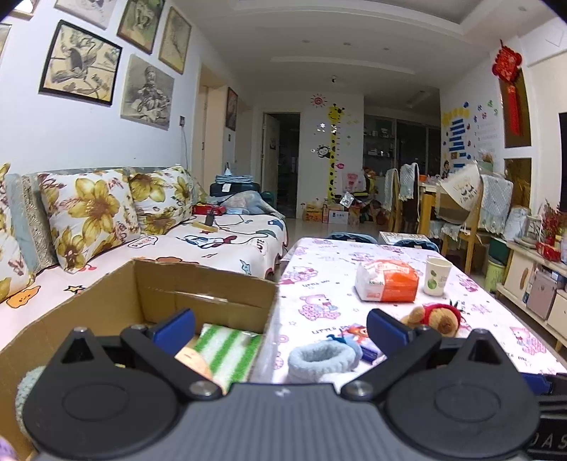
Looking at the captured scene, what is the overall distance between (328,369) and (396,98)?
4.151 metres

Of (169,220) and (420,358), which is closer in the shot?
(420,358)

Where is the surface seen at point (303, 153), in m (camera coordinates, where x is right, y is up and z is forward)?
(0.329, 1.419, 3.794)

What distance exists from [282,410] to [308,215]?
3877 mm

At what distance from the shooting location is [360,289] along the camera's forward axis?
46.6 cm

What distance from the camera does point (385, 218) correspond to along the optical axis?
3695 mm

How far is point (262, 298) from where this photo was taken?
269 millimetres

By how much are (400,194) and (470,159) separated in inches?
36.17

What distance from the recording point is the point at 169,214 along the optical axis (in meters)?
1.185

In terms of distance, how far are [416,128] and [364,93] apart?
127.5 cm

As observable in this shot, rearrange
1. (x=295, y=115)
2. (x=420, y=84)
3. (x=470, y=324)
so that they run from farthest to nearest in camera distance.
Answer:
(x=295, y=115) → (x=420, y=84) → (x=470, y=324)

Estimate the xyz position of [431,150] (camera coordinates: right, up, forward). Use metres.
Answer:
(2.607, 1.717, 3.873)

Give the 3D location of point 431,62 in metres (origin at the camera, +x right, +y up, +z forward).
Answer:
(1.526, 1.901, 1.875)

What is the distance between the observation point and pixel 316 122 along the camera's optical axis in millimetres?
3631

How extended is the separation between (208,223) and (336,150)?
2.957m

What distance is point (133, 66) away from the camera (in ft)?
3.392

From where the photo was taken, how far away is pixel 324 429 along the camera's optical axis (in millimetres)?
46

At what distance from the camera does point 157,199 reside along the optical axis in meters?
1.127

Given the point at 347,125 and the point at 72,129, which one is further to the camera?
the point at 347,125

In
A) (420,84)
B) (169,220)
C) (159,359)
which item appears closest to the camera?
(159,359)

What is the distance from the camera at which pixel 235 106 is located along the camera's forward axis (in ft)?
9.435

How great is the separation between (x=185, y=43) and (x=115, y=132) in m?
1.041

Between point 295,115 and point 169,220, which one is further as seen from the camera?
point 295,115
